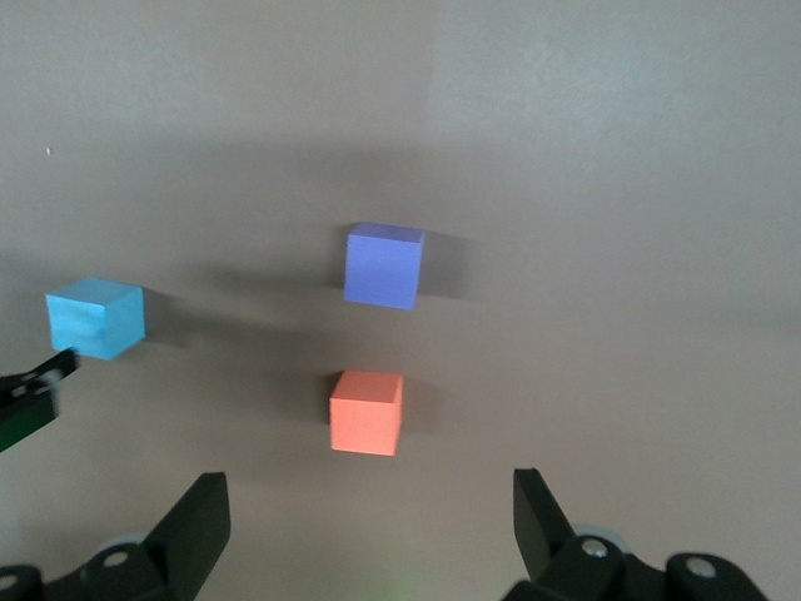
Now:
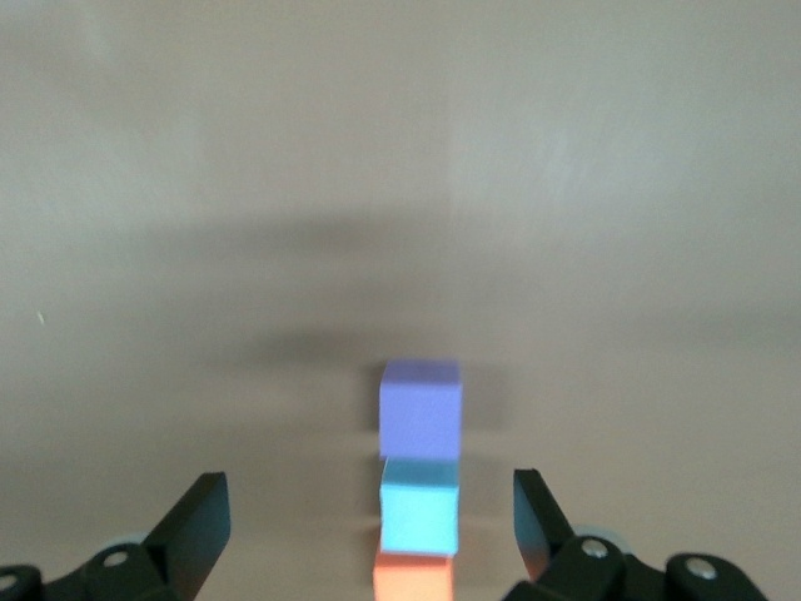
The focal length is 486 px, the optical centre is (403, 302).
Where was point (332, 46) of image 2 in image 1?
out of view
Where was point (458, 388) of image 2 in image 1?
[420, 240]
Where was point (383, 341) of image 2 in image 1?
[359, 203]
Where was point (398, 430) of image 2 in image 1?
[361, 277]
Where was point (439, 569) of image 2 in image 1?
[387, 404]
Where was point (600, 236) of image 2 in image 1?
[566, 122]
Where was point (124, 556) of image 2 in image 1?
on the gripper
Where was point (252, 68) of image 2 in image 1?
out of view
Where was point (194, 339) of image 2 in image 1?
[188, 185]
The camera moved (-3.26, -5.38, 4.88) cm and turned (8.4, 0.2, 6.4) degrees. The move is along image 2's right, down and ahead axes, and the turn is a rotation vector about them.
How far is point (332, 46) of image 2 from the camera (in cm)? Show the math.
Same point in image 1: out of view, so can't triangulate
Estimated depth ≈ 36.9 cm
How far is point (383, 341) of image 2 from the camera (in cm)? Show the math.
Same point in image 1: (359, 203)
Lens distortion: small
Without the rotation = (359, 203) rotated by (-8.4, -0.2, -6.4) degrees = (351, 281)
Parallax in y = 281 - 341 = -60 px
Pixels from centre = 281 - 302 = -21 px
Depth = (focal length × move down - pixels from centre × move ahead) / parallax = (486 × (-5.38) - (-21) × 4.88) / (-60) = (-2614.68 - (-102.48)) / (-60) = -2512.2 / (-60) = 41.9 cm
